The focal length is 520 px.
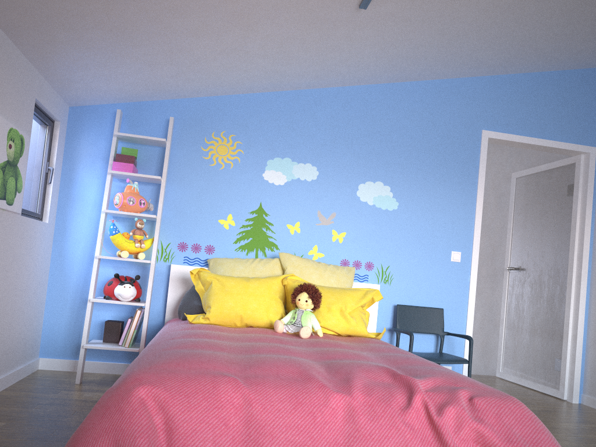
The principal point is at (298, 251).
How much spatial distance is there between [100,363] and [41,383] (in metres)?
0.48

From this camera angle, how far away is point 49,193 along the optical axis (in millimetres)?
3457

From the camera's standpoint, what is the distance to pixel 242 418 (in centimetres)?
167

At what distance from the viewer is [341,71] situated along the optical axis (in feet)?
12.0

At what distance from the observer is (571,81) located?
431 centimetres

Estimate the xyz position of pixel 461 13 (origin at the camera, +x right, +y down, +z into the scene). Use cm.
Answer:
(94, -136, 295)

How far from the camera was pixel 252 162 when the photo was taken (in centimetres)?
384

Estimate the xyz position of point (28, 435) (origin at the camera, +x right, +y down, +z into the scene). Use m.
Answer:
(-1.18, 0.80, 2.26)

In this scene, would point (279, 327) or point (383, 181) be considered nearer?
point (279, 327)

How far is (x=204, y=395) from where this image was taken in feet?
5.52

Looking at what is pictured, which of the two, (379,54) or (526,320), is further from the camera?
(526,320)

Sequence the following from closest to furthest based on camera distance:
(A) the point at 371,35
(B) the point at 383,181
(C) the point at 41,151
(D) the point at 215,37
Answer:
(D) the point at 215,37
(A) the point at 371,35
(C) the point at 41,151
(B) the point at 383,181

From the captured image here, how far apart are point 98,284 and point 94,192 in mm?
651

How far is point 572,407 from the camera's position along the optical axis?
4.04 metres

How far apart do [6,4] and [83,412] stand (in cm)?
196

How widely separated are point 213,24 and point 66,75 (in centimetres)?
105

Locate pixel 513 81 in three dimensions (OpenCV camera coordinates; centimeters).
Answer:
(176, -140, 422)

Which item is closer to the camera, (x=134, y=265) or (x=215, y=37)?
(x=215, y=37)

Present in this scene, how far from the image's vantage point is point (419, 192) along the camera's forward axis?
4.05 m

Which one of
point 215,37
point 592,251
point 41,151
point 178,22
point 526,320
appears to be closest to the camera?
point 178,22

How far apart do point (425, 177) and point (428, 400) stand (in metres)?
2.59

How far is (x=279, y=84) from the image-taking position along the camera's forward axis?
3.75 m

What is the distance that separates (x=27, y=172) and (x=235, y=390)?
2.24m
